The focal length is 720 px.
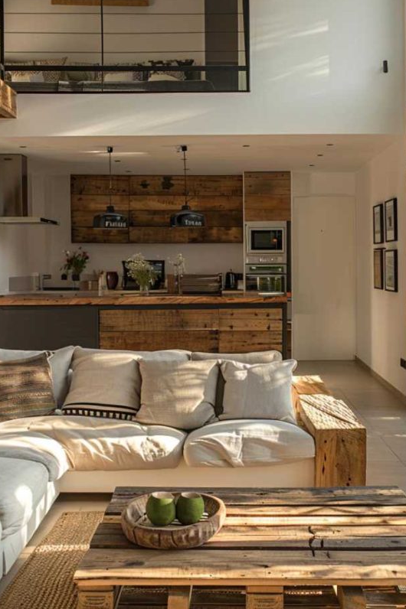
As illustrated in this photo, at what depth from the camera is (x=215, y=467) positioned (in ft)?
13.1

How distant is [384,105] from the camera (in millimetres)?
6951

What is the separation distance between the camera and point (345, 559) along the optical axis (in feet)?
8.18

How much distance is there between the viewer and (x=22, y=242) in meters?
9.72

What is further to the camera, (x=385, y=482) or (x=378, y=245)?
(x=378, y=245)

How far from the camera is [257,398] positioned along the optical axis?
4.36m

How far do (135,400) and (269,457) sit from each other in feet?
3.22

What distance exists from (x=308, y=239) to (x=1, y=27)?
16.1 feet

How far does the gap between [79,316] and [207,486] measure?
3694 millimetres

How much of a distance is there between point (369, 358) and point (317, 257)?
1822 mm

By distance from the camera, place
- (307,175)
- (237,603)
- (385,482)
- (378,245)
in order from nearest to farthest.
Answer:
(237,603) < (385,482) < (378,245) < (307,175)

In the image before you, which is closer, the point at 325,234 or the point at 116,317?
the point at 116,317

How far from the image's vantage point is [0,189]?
823 centimetres

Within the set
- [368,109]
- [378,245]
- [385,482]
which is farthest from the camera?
[378,245]

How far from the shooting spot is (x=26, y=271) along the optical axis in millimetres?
9882

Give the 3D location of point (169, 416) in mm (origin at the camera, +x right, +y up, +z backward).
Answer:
(-200, -673, -4322)

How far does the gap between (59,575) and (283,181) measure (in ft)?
24.6

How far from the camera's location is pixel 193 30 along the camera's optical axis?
8.84 metres

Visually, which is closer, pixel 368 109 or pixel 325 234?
pixel 368 109

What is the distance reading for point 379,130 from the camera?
6968mm

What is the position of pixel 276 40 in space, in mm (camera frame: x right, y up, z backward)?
(720, 2578, -7012)

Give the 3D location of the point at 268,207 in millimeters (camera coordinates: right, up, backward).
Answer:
(904, 1337, -9932)

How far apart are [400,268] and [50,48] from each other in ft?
15.5
